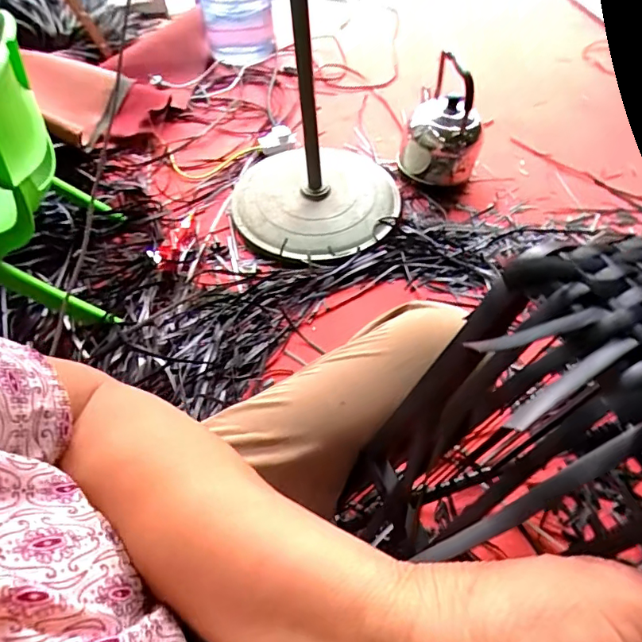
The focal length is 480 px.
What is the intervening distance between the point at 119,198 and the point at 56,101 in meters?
0.986

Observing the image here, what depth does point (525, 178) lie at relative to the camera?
4.652ft

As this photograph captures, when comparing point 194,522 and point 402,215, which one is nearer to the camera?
point 194,522

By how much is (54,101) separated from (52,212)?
102.8 cm

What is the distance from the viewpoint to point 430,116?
4.141 ft

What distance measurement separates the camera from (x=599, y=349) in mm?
210

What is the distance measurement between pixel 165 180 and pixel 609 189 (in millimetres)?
1308

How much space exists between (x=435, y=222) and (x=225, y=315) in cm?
60.5

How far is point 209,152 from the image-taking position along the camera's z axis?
4.855 feet

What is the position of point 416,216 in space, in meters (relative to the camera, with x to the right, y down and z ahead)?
(0.258, -0.281, 1.285)

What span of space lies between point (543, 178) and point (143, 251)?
1147 millimetres

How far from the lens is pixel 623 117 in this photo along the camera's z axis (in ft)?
5.066

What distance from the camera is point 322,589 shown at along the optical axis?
167 mm

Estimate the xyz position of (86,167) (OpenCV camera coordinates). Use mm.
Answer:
(-697, -456, 1418)

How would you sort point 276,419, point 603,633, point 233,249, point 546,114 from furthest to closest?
point 546,114
point 233,249
point 276,419
point 603,633

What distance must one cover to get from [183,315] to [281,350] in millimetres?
232

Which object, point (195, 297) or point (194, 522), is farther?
point (195, 297)

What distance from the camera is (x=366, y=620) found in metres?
0.158

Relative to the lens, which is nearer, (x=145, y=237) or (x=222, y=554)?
(x=222, y=554)

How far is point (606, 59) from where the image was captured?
1.802 metres

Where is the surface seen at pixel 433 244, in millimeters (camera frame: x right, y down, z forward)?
(285, -194, 1211)

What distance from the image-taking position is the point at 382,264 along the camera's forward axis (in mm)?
1150

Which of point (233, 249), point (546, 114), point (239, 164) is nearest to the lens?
point (233, 249)
